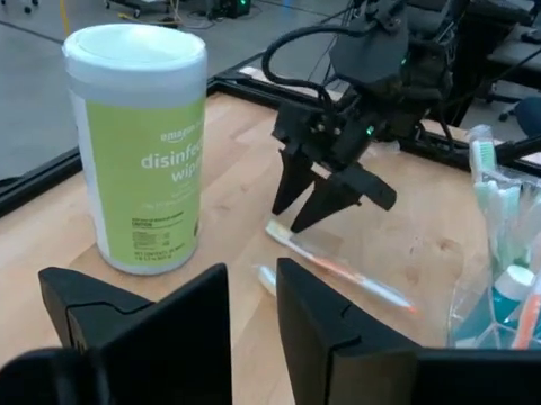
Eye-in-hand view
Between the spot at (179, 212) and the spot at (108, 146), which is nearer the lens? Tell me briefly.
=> Closer: the spot at (108, 146)
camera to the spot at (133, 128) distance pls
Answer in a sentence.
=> Its depth is about 258 mm.
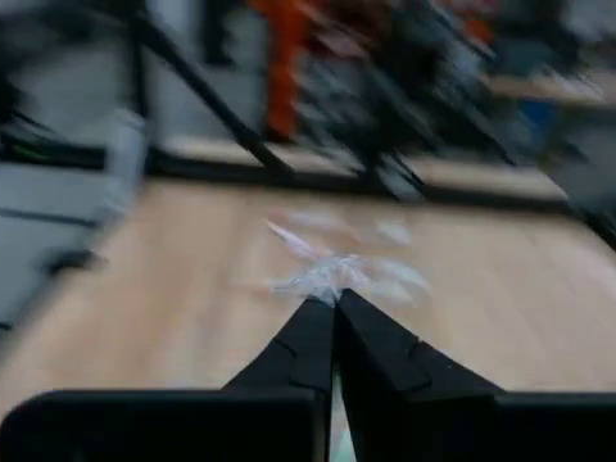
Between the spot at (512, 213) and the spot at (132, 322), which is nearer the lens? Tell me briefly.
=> Closer: the spot at (132, 322)
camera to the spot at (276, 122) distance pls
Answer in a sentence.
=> Its depth is about 2527 mm.
